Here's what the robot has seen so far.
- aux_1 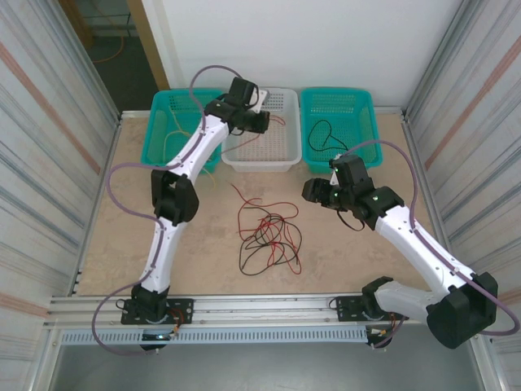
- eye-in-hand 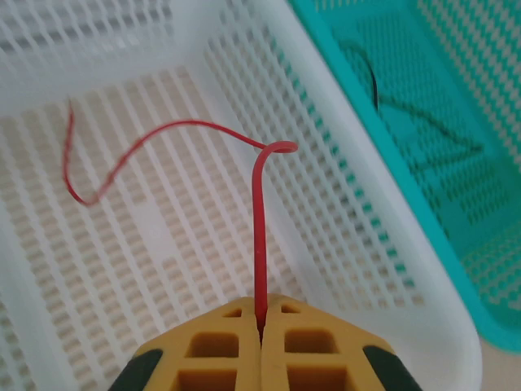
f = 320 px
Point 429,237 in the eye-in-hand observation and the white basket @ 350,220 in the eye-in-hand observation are 2 inches apart.
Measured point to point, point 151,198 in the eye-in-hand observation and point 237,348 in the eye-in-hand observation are 8 inches apart.
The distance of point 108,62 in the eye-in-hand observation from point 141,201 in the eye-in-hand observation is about 5 inches.
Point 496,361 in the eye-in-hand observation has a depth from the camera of 11 inches.
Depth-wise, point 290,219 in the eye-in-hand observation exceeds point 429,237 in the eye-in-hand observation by 3 inches.
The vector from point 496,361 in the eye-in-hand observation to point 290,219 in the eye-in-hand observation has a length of 9 inches.
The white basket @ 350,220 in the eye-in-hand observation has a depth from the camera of 8 inches.
